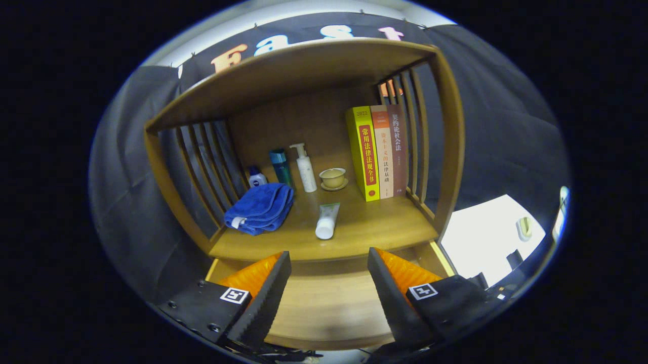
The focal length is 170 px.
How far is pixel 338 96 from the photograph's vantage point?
1.511ft

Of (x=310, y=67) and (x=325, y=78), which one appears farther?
(x=325, y=78)

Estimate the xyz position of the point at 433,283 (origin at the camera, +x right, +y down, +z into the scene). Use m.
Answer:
(0.060, 0.063, 0.065)

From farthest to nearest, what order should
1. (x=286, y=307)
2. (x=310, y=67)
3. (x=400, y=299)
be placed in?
(x=286, y=307), (x=310, y=67), (x=400, y=299)

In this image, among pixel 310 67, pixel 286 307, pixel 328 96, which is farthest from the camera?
pixel 328 96

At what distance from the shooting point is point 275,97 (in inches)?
16.03

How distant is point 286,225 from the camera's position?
40.8 cm

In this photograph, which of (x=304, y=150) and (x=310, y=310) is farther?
(x=304, y=150)

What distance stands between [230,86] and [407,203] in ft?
1.636

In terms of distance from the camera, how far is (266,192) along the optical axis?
0.433 meters

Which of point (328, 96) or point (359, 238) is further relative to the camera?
point (328, 96)

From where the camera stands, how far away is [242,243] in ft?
1.169

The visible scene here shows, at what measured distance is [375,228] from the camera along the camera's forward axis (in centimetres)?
34.0

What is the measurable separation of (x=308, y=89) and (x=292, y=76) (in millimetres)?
158

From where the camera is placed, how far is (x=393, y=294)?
70 mm

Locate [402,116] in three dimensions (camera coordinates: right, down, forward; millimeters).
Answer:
(184, -207, 347)

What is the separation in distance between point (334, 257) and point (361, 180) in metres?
0.263

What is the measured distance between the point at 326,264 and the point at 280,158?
0.390 m

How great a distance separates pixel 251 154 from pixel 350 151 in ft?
1.167

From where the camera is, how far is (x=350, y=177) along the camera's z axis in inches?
23.21

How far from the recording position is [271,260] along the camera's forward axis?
122mm

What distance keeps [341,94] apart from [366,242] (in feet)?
1.630

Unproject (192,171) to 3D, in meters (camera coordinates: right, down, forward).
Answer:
(-0.355, -0.051, 0.319)
